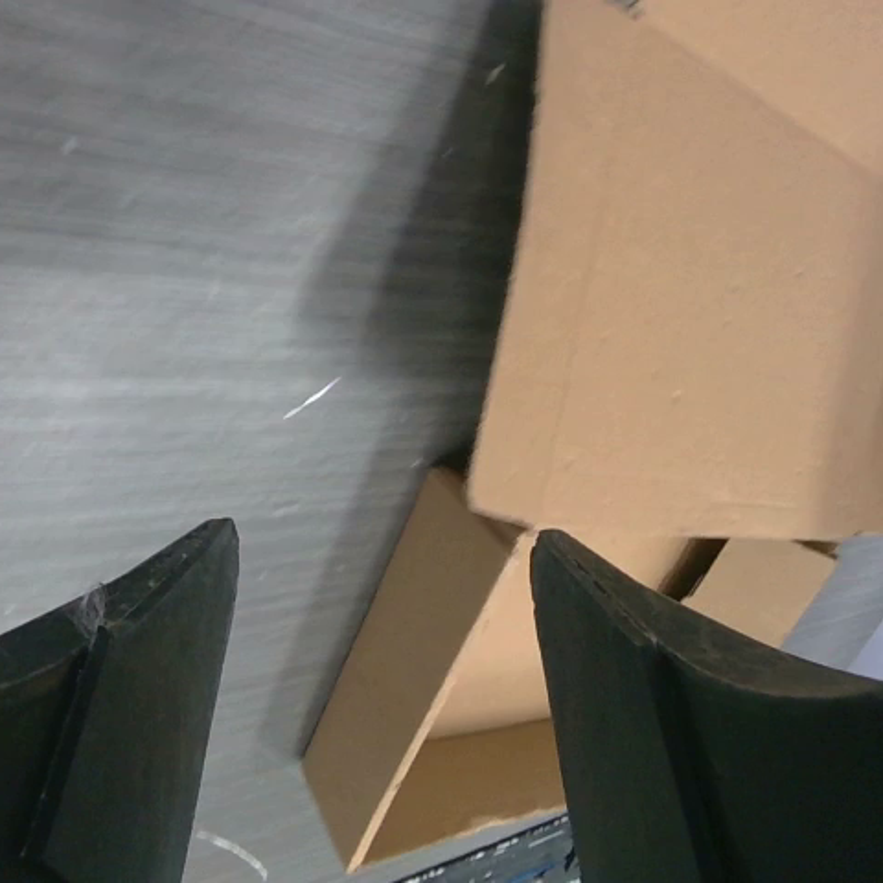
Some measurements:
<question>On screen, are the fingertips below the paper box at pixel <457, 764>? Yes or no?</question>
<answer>no</answer>
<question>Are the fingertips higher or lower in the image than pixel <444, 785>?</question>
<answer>higher</answer>
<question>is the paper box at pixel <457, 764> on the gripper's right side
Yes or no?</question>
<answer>yes</answer>
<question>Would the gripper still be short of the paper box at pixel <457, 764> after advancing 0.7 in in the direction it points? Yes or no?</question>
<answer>yes</answer>
